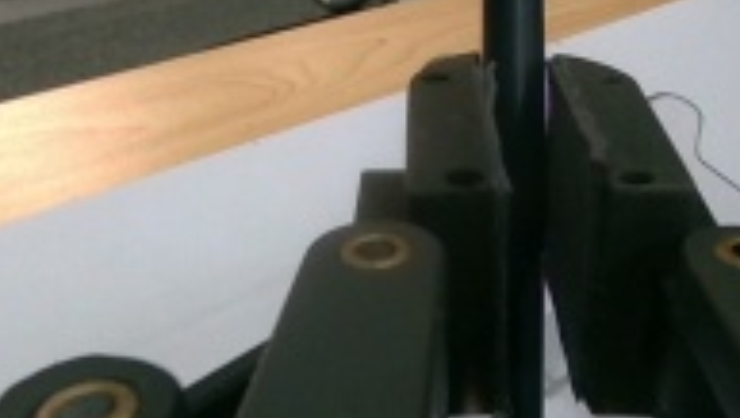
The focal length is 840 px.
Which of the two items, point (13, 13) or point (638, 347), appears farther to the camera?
point (13, 13)

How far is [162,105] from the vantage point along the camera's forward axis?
425 millimetres

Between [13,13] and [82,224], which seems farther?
[13,13]

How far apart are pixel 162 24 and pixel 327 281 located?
168.9cm

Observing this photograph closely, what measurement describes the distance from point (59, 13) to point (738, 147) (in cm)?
150.2

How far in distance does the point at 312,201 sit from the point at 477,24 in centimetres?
22.1

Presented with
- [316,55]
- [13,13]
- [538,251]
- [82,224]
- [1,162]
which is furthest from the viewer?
[13,13]

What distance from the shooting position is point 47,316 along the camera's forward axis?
0.972 feet

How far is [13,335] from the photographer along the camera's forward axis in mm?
289

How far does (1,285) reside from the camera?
30.4 cm

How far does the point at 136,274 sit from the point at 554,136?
0.239m

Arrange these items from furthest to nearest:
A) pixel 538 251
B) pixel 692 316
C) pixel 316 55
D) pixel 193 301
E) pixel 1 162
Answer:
pixel 316 55, pixel 1 162, pixel 193 301, pixel 538 251, pixel 692 316

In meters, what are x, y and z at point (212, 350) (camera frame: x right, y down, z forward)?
(-0.052, 0.048, 0.291)

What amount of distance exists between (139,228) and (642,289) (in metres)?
0.272

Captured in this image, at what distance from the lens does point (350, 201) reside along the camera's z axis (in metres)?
0.356

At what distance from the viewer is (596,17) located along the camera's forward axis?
54.3 cm

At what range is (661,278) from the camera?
8.2cm

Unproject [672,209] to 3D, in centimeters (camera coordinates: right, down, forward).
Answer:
(3.1, 0.0, 8.1)

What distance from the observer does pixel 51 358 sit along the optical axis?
283mm

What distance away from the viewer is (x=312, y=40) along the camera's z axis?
0.485m

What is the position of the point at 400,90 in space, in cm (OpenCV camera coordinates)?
(1.8, -6.5, 45.9)

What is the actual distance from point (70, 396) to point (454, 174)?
42 millimetres

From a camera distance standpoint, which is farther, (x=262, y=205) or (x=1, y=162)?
(x=1, y=162)
